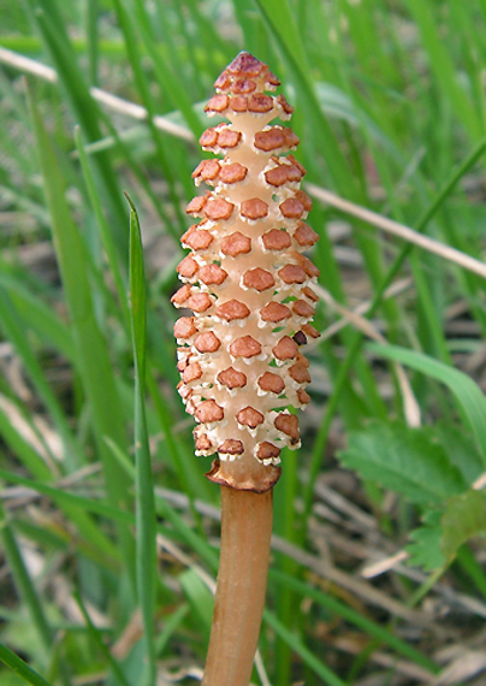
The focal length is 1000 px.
**Question:** What is the distance between the curved grass blade at (x=86, y=331) and the dry grass blade at (x=377, y=336), measured point to point?
**Answer:** 2.7 cm

